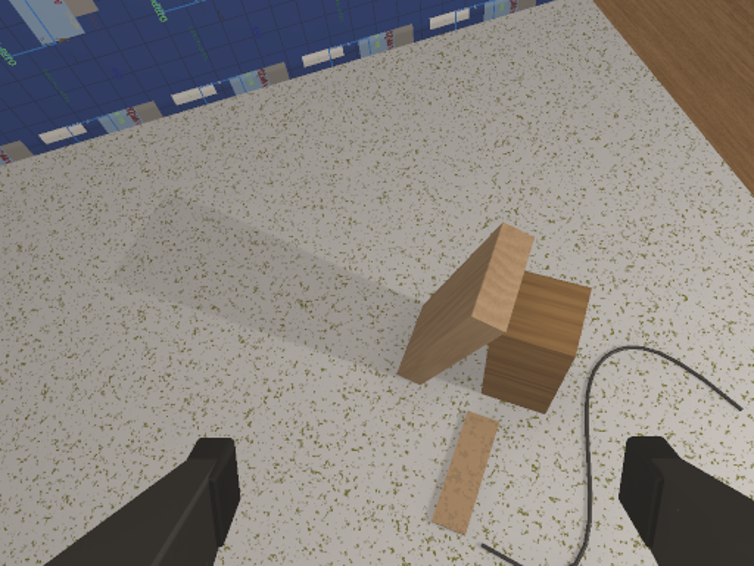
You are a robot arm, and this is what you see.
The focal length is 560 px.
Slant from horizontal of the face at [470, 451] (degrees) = 0
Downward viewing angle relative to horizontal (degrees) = 60
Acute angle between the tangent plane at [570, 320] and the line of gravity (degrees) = 90
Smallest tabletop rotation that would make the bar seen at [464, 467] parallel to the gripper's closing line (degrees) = 68
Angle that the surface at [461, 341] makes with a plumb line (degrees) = 0
